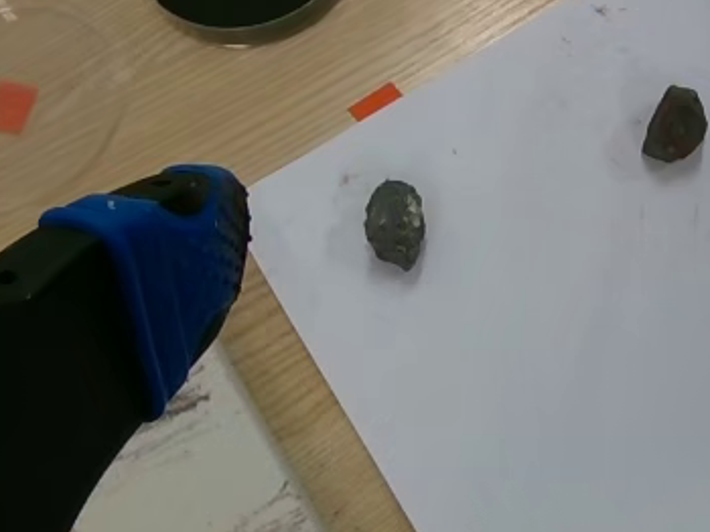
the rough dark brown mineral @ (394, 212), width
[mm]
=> approx. 19 millimetres
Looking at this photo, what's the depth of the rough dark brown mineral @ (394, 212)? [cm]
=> approx. 26.0 centimetres
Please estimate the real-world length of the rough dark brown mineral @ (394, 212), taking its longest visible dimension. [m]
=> approx. 0.027 metres
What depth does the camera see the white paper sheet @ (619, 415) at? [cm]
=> approx. 25.2 centimetres
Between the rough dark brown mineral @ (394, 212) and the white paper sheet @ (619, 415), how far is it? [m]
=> approx. 0.097 metres
